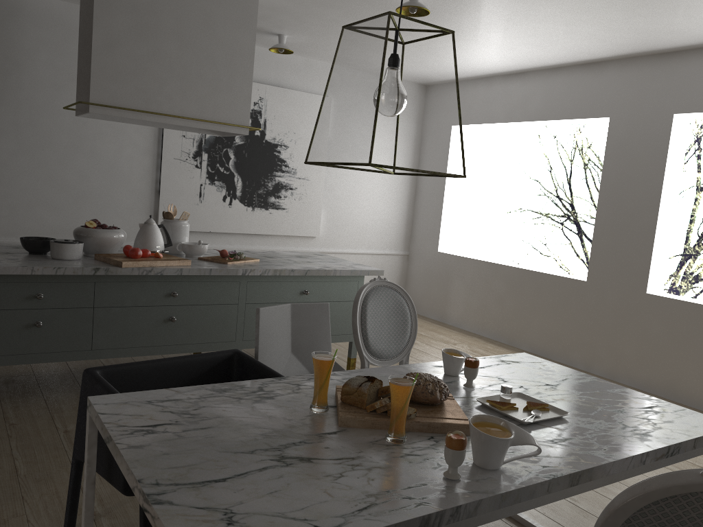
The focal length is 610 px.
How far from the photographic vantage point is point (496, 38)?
4.31 meters

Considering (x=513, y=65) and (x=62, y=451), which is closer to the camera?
(x=62, y=451)

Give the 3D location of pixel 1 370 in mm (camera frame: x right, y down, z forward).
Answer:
(-2009, 612, 3491)

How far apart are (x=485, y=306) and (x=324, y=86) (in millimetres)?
2542

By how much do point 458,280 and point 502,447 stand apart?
4558mm

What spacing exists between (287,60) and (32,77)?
6.85 ft

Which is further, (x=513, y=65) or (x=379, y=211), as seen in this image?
(x=379, y=211)

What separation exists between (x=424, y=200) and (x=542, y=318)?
189cm

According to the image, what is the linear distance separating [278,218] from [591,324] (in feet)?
9.25

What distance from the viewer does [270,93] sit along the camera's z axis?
536 cm

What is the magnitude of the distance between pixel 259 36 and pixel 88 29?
1895 mm

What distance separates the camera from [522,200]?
5.80 meters

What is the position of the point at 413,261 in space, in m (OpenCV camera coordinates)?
(0.66, -0.03, 6.49)

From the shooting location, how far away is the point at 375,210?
623cm

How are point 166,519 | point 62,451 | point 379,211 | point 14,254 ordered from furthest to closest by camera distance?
point 379,211 → point 14,254 → point 62,451 → point 166,519

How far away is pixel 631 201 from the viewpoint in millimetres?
4448

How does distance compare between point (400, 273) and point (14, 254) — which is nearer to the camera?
point (14, 254)

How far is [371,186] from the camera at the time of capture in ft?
20.2

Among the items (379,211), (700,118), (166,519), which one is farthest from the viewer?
(379,211)

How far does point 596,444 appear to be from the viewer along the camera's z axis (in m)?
1.67

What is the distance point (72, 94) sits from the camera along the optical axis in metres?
4.54

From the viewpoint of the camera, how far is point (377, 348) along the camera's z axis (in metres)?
2.72

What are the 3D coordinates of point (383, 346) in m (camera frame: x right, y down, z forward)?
(0.14, 0.38, 2.74)
